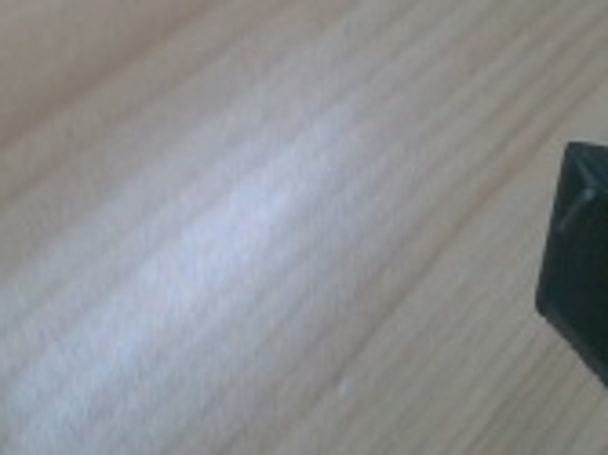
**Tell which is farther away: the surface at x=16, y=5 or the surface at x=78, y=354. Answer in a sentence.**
When the surface at x=16, y=5 and the surface at x=78, y=354 are compared by camera distance, the farther is the surface at x=16, y=5.

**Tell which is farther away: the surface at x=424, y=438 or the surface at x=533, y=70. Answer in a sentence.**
When the surface at x=424, y=438 and the surface at x=533, y=70 are compared by camera distance, the farther is the surface at x=533, y=70.

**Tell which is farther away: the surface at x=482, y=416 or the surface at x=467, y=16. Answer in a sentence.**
When the surface at x=482, y=416 and the surface at x=467, y=16 are compared by camera distance, the farther is the surface at x=467, y=16.

